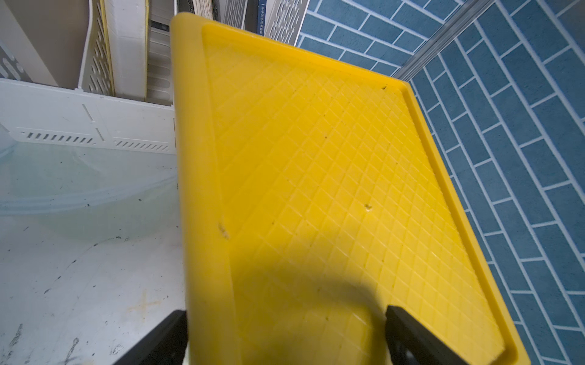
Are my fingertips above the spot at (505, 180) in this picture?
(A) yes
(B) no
B
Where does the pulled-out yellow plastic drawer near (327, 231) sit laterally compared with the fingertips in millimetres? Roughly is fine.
20 millimeters right
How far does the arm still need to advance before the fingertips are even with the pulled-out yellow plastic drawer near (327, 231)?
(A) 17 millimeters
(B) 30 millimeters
A
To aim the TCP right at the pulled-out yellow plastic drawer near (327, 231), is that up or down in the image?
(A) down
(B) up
B
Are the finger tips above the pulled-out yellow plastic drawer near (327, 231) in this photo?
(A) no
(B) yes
A
